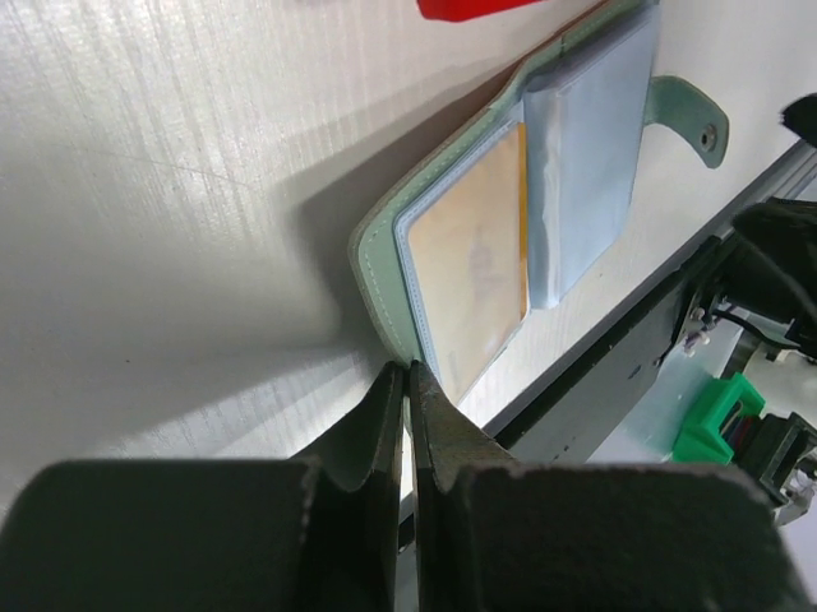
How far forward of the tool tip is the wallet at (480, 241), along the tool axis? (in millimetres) 25 mm
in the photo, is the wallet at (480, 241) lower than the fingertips No
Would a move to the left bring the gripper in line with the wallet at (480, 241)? No
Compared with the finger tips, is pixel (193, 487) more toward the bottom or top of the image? Bottom
